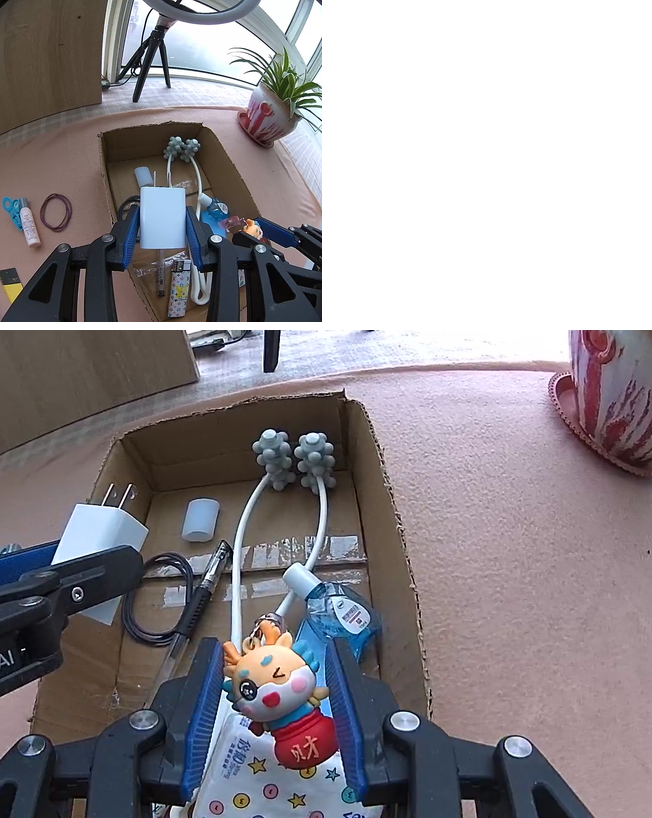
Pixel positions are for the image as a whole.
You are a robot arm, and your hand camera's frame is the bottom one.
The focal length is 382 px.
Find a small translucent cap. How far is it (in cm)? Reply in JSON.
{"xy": [202, 521], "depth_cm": 24.5}
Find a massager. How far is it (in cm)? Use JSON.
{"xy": [308, 472], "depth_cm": 23.8}
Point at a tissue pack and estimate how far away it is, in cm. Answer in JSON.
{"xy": [284, 807], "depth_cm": 12.4}
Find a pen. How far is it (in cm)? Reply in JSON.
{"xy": [198, 604], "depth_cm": 21.7}
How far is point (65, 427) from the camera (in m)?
0.403
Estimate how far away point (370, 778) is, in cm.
6.3
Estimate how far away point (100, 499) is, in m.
0.222
